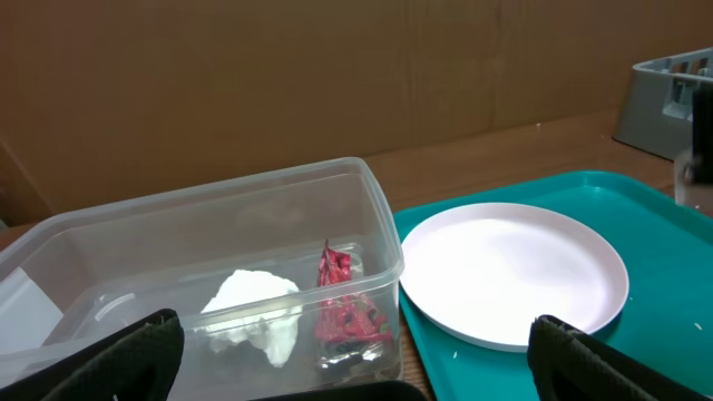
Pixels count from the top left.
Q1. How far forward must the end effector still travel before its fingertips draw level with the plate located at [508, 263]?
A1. about 207 millimetres

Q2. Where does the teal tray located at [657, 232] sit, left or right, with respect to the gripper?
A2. right

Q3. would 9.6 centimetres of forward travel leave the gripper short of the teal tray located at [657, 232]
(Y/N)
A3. Y

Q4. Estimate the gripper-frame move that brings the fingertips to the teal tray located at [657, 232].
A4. right: 293 millimetres, down: 108 millimetres, forward: 231 millimetres

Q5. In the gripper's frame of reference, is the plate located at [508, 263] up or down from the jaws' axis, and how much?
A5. down: 128 millimetres

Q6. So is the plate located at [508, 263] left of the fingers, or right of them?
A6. right

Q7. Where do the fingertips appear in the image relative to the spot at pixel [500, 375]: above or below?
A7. above

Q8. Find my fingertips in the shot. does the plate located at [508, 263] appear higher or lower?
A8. higher

